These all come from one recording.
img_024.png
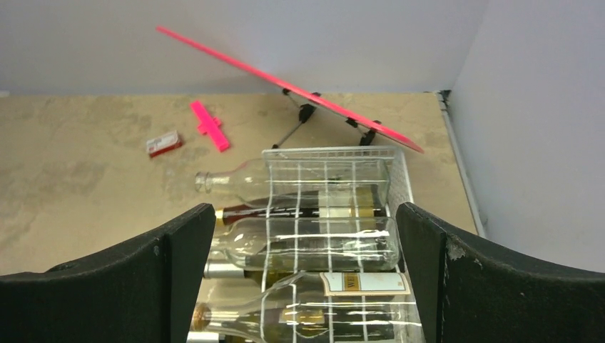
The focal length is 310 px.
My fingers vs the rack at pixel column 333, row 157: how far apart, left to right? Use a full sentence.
The side-to-side move that centers the gripper on the rack at pixel column 333, row 157 is 3.9 centimetres to the right.
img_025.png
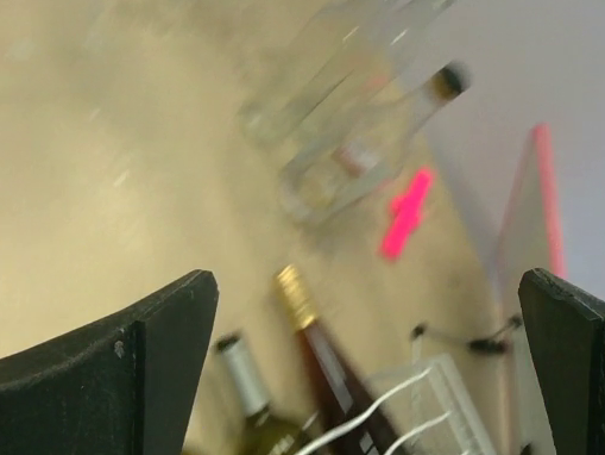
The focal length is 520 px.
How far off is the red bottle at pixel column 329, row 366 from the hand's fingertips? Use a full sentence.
Measured at the fingertips, my distance to the red bottle at pixel column 329, row 366 is 37.2 centimetres.
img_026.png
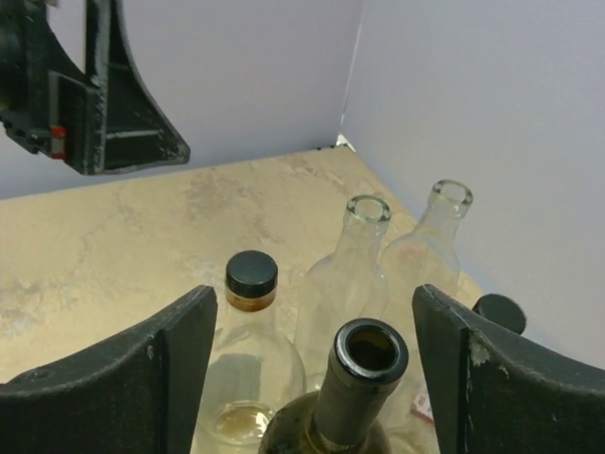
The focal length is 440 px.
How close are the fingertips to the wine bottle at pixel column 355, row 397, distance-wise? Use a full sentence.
Measured at the fingertips, my distance to the wine bottle at pixel column 355, row 397 is 4.8 centimetres.
